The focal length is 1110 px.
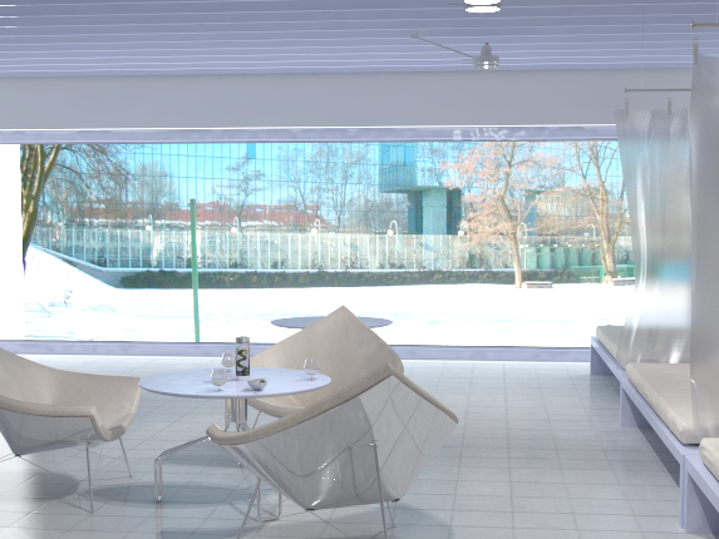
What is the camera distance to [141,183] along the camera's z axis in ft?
38.0

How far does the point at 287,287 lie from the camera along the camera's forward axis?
37.5 ft

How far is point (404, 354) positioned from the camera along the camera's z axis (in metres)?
9.67

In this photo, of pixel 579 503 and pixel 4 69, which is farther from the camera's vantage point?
pixel 4 69

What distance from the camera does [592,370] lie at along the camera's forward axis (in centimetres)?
870

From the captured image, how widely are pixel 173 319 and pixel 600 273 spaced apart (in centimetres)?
439

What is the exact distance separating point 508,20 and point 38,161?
246 inches

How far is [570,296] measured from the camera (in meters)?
11.1

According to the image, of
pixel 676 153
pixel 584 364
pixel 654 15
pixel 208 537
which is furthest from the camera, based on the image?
pixel 584 364

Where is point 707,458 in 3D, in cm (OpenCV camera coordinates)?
(127, 69, 402)

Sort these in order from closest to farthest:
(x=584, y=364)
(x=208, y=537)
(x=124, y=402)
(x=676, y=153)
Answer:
(x=208, y=537), (x=124, y=402), (x=676, y=153), (x=584, y=364)

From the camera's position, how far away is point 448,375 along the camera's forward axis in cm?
867

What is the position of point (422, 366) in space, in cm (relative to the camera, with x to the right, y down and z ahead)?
(52, 81, 919)

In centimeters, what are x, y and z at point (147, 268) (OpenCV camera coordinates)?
(-220, 0, 1160)

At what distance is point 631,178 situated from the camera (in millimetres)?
6536

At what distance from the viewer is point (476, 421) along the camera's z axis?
670cm

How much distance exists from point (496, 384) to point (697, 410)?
392 centimetres

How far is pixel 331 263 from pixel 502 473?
619 cm

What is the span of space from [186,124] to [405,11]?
328 cm

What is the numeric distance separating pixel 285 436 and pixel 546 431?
302 centimetres

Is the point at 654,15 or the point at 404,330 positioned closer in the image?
the point at 654,15

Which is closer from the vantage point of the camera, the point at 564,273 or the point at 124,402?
the point at 124,402

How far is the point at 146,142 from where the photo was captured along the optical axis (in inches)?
389
